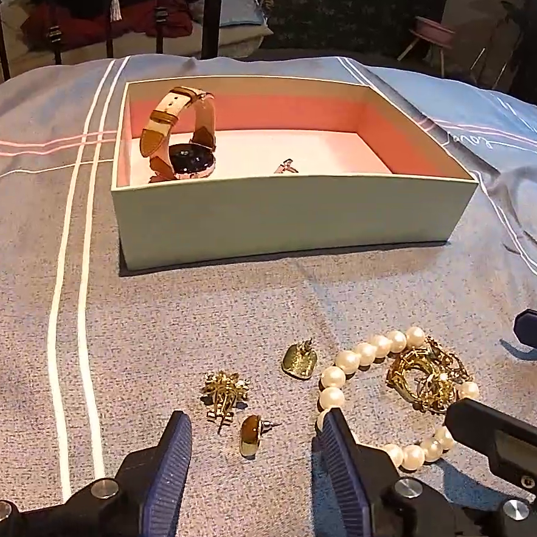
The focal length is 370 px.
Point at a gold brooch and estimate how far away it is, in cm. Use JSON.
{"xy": [427, 378], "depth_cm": 15.0}
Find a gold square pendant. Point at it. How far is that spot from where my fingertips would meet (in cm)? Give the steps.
Where the fingertips would meet: pixel (258, 419), depth ≈ 13.1 cm
Gold square pendant: pixel (300, 363), depth ≈ 15.0 cm
Ahead = object depth - fingertip depth = 15.0 - 13.1 = 1.9 cm
Right of the fingertips ≈ 1.7 cm
Down from the fingertips ≈ -1.8 cm
Distance = √(ahead² + right² + down²) = √(1.9² + 1.7² + (-1.8)²) = 3.1 cm
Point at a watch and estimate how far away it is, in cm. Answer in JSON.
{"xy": [190, 159], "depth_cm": 22.5}
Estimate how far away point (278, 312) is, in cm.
16.7
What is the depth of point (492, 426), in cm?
10.1
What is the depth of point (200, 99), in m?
0.194
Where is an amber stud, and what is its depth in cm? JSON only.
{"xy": [252, 433], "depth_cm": 12.8}
